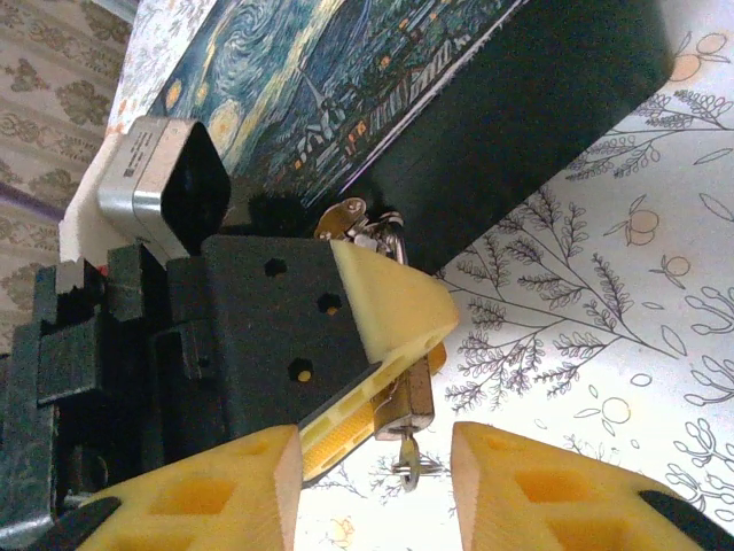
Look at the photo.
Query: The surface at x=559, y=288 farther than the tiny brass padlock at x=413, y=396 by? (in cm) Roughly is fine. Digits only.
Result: 6
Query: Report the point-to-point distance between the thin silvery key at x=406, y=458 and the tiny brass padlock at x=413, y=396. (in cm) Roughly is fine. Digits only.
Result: 2
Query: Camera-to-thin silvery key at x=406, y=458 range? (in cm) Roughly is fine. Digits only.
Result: 13
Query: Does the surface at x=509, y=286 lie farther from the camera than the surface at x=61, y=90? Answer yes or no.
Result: No.
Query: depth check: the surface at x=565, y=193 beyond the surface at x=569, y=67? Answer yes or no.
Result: Yes.
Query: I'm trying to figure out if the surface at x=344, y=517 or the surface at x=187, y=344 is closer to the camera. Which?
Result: surface at x=187, y=344
